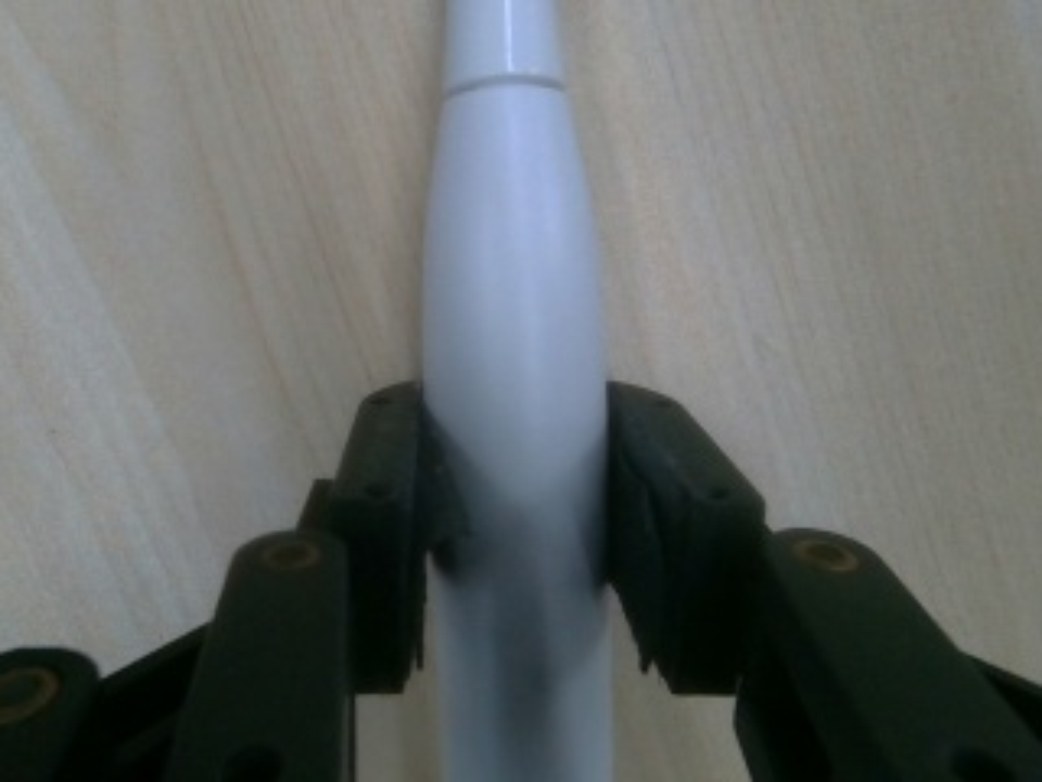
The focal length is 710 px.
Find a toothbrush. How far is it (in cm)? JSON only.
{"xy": [512, 307], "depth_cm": 8.4}
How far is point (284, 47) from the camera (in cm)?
10.5
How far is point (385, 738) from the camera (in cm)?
10.8
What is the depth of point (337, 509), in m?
0.073
